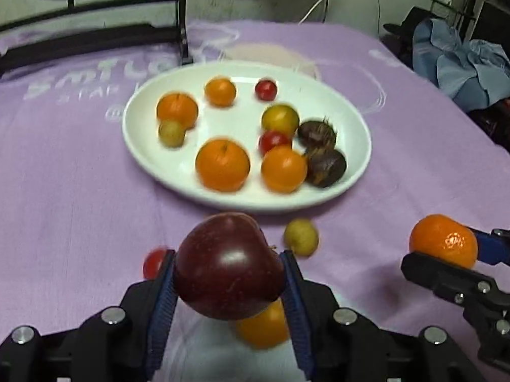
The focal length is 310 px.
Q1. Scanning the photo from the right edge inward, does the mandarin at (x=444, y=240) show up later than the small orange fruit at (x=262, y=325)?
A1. no

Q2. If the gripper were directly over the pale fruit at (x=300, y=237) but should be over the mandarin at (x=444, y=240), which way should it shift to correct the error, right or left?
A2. right

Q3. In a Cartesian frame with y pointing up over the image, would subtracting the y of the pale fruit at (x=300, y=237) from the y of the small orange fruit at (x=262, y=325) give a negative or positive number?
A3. negative

